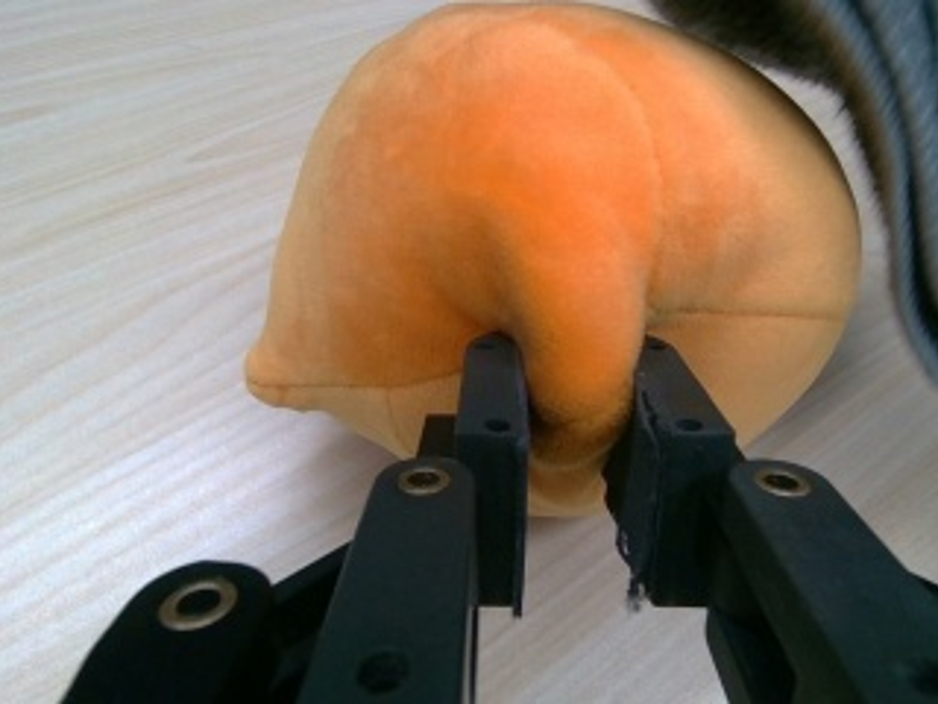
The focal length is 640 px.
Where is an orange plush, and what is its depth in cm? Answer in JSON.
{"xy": [573, 192], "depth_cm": 11.0}
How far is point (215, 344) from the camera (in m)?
0.203
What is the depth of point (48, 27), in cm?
28.3
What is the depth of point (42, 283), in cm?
20.9
